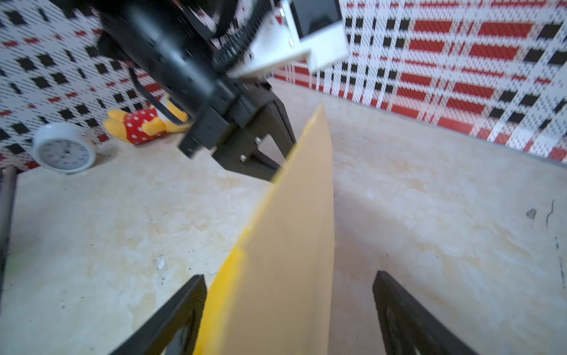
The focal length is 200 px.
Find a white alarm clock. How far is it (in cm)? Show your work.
Pixel: (63, 152)
Edges: (62, 172), (67, 122)
Span in the image = √((67 - 62)² + (172 - 122)²) = 50 px
True span ≈ 9.4 cm
Depth = focal length × true span / span in the image = 200 × 9.4 / 50 = 37.6 cm
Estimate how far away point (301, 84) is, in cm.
73.3
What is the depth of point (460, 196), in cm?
30.1
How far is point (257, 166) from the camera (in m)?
0.181
